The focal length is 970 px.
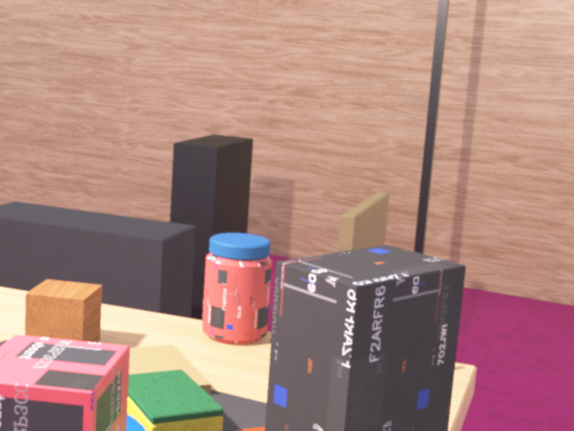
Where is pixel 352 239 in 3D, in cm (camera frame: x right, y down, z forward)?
(16.4, 6.1, 244.1)

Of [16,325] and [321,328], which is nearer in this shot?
[321,328]

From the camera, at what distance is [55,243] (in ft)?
7.522

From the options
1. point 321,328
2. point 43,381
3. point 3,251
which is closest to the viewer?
point 43,381

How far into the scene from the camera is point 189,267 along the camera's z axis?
238.3 centimetres

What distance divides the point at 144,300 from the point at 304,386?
174.8 centimetres

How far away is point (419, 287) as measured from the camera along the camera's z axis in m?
0.539

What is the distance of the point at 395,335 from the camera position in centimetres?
53.2

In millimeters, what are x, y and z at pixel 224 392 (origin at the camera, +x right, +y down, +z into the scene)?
(-53, 150, 823)

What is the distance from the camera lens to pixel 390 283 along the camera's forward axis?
20.48 inches

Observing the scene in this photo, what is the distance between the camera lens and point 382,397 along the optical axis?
1.750 feet

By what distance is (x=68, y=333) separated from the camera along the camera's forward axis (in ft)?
2.870

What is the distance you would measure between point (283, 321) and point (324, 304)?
0.114 ft

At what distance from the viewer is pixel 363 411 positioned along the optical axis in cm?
52.4

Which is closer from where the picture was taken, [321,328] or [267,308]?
[321,328]

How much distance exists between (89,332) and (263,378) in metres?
0.169

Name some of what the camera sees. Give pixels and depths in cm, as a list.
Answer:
- jar (237, 288): 93.2 cm
- sponge (172, 403): 72.1 cm
- cube (64, 310): 87.1 cm

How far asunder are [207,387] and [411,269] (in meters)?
0.319
